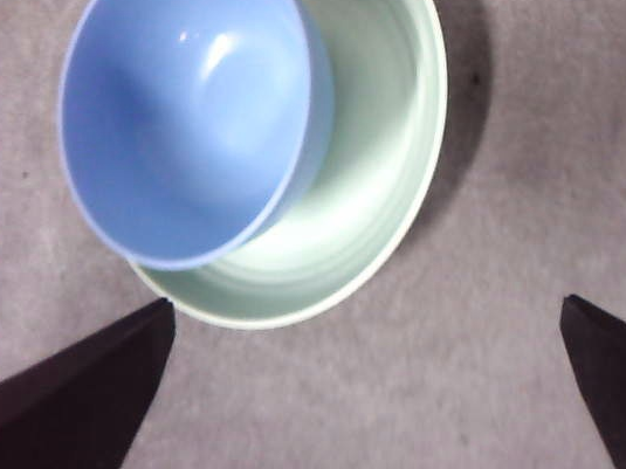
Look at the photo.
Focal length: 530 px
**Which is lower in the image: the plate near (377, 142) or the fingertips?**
the fingertips

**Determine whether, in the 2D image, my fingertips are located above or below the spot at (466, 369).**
above

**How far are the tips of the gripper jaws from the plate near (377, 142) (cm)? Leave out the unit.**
12.6

